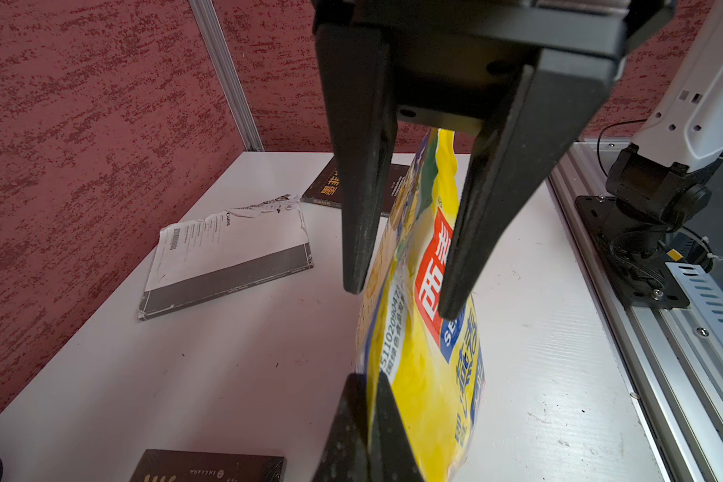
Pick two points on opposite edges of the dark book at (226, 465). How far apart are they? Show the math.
Real span ≈ 14.8 cm
Endpoints: (137, 465), (285, 465)
Apparent span = 285 - 137 = 148 px
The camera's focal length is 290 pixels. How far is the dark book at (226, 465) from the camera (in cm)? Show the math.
Distance from the camera = focal length · real span / apparent span = 290 · 14.8 / 148 = 29.0 cm
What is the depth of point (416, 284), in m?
0.145
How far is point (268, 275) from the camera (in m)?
0.450
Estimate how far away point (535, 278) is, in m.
0.408
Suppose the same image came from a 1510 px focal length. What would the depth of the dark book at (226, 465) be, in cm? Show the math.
Distance from the camera = focal length · real span / apparent span = 1510 · 14.8 / 148 = 151.0 cm
